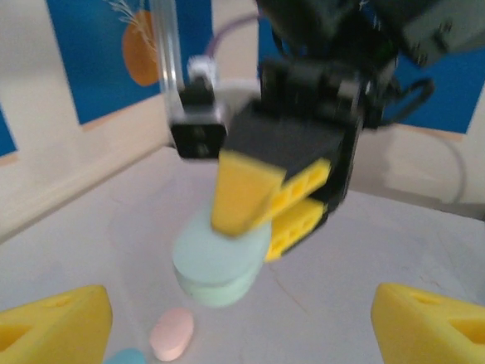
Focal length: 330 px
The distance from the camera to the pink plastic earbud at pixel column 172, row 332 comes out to 14.2 inches.
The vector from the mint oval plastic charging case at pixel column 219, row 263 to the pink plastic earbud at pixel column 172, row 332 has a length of 10.4 inches.
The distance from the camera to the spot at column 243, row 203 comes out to 6.0 inches.
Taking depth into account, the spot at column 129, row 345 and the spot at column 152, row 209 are 10.8 inches apart.
